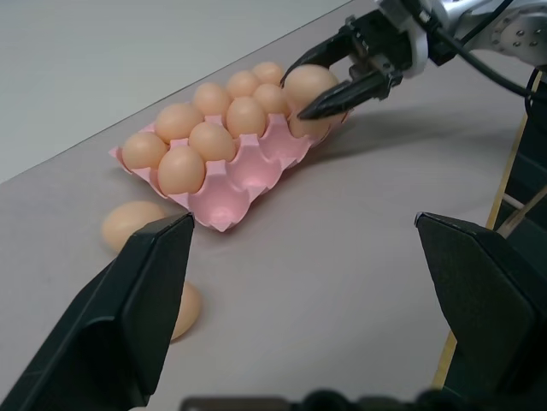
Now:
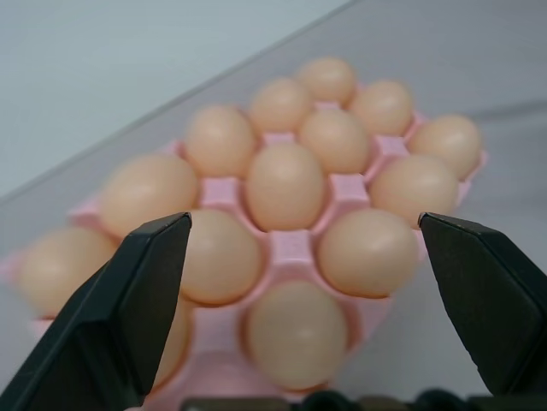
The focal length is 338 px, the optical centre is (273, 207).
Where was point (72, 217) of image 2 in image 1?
[142, 130]
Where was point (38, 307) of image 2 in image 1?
[133, 165]
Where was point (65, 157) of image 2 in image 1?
[118, 118]
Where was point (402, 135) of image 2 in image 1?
hidden
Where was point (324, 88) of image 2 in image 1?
[265, 77]
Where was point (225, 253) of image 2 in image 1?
[219, 138]
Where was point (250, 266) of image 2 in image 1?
[230, 147]
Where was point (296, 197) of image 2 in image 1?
[250, 120]
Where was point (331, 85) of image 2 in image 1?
[269, 75]
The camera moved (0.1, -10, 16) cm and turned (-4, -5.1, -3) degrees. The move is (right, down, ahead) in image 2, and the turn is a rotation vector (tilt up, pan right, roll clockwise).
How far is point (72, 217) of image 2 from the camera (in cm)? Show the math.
Match in image 1: (142, 130)
Lens distortion: small
With the camera's turn undone = (142, 130) rotated by (4, 5.1, 3) degrees = (178, 101)
Disparity in y = 101 − 217 = -116 px
Pixels from centre = 101 − 207 = -106 px
Depth = (focal length × move down − pixels from centre × move ahead) ÷ disparity = (338 × (-10) − (-106) × 16) ÷ (-116) = (-3380 − (-1696)) ÷ (-116) = -1684 ÷ (-116) = 14.5 cm
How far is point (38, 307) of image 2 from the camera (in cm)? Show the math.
Match in image 1: (133, 165)
Lens distortion: small
With the camera's turn undone = (133, 165) rotated by (4, 5.1, 3) degrees = (169, 136)
Disparity in y = 136 − 307 = -171 px
Pixels from centre = 136 − 207 = -71 px
Depth = (focal length × move down − pixels from centre × move ahead) ÷ disparity = (338 × (-10) − (-71) × 16) ÷ (-171) = (-3380 − (-1136)) ÷ (-171) = -2244 ÷ (-171) = 13.1 cm
